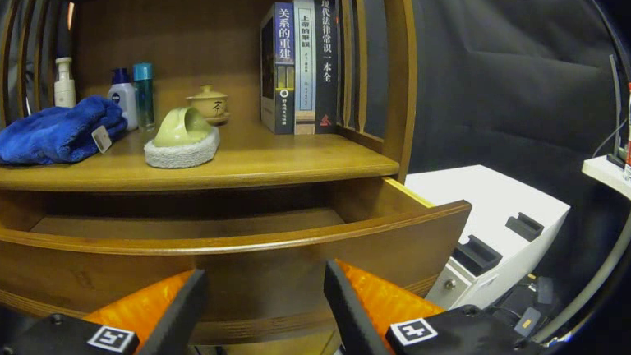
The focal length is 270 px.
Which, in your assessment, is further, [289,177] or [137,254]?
[289,177]

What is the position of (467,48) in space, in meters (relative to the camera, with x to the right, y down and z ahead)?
(0.725, -0.623, 0.928)

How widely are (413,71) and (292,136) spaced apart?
221 millimetres

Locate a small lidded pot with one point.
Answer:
(209, 103)

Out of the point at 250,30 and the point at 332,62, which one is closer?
the point at 332,62

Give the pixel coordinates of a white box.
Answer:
(492, 227)

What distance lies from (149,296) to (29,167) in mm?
314

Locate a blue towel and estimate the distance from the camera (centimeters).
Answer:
(57, 135), 19.8 centimeters

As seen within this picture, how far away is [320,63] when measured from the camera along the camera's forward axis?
1.296 ft

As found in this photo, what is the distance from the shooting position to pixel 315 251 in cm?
14.4

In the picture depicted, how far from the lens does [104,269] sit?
10.8 centimetres

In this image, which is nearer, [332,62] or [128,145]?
[128,145]

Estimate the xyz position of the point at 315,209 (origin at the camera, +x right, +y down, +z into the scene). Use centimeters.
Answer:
(0.2, 5.8, 42.2)

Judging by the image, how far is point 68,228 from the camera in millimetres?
270

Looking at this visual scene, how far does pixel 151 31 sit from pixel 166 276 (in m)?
0.591

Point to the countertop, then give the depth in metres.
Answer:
(295,165), 0.278 metres

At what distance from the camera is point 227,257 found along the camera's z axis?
0.128 metres

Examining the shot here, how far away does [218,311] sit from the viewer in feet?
0.467

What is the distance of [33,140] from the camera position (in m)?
0.185

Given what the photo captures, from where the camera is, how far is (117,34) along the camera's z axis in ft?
1.287

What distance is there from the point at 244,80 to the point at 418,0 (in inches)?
42.83
